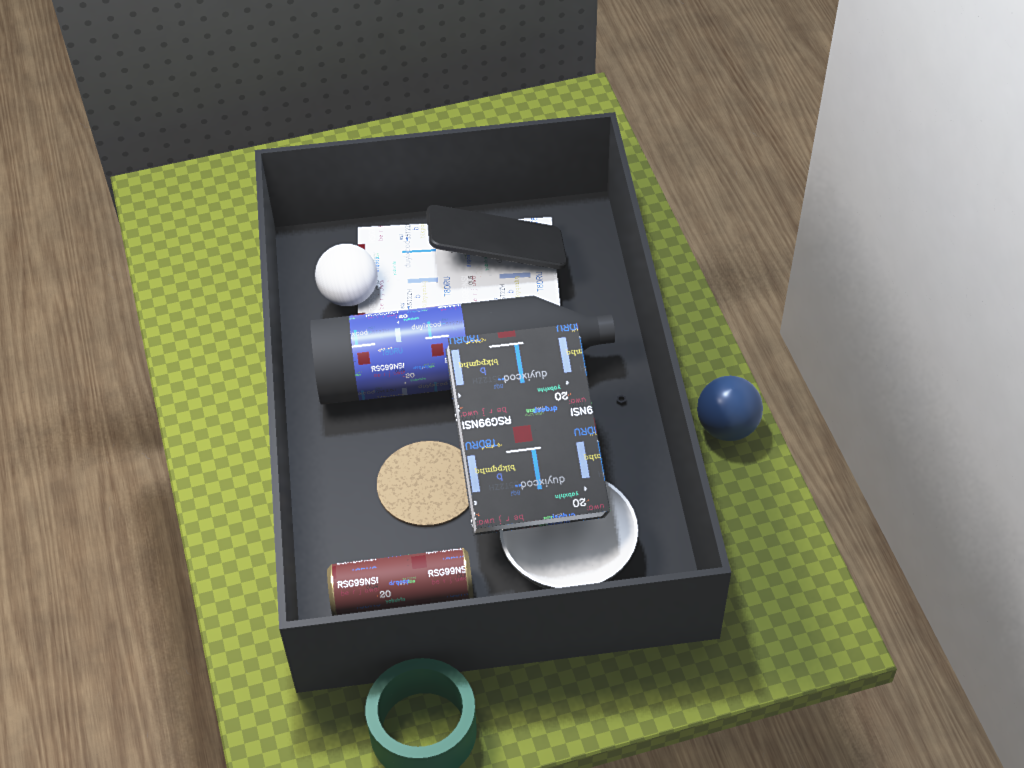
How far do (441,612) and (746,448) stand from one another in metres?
0.410

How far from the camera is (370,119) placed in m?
2.053

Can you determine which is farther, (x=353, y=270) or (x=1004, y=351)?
(x=1004, y=351)

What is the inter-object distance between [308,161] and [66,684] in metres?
0.876

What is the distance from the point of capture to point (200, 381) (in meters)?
1.727

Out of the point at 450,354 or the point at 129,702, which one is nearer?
the point at 450,354

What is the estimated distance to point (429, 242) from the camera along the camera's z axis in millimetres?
1725

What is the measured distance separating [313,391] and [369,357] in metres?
0.108

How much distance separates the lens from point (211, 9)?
1855 mm

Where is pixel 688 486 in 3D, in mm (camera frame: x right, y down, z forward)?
(171, 99, 1565)

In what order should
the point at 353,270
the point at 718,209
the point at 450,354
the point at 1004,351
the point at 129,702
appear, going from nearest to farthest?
the point at 450,354 → the point at 353,270 → the point at 1004,351 → the point at 129,702 → the point at 718,209

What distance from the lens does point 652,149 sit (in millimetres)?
2837

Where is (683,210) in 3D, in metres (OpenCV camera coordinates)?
(0.291, -0.294, 2.745)

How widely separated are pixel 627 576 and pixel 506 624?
0.167m

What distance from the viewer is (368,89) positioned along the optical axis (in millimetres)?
2014

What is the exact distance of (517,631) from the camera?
57.66 inches

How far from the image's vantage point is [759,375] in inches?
99.41
